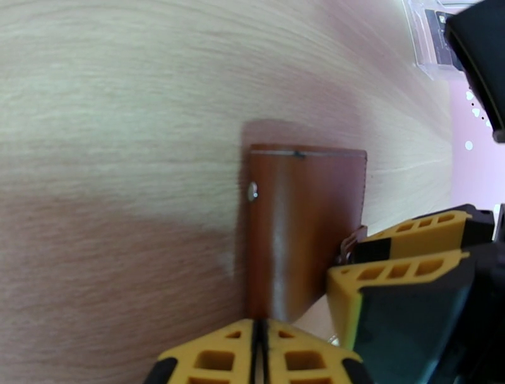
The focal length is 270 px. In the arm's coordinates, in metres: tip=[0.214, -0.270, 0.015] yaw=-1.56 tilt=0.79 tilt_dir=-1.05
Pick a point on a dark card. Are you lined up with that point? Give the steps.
Dark card: pixel (437, 20)
Spot straight below the gripper: (244, 317)
Offset right in the image ≈ 0.273 m
Offset up in the image ≈ 0.259 m
Image right, in the arm's axes = (cos(yaw), sin(yaw)) = (cos(-1.56), sin(-1.56)) = (0.011, -1.000)
Image up, in the arm's axes = (-sin(yaw), cos(yaw)) = (1.000, 0.011)
Move = offset right * image right + offset up * image up = 0.273 * (0.011, -1.000) + 0.259 * (1.000, 0.011) = (0.262, -0.270) m
New position = tip + move = (0.214, -0.270) + (0.262, -0.270) = (0.476, -0.540) m
Distance to move = sqrt(0.262^2 + (-0.270)^2) = 0.376 m
Lined up (within 0.02 m)? 0.376 >= 0.02, so no
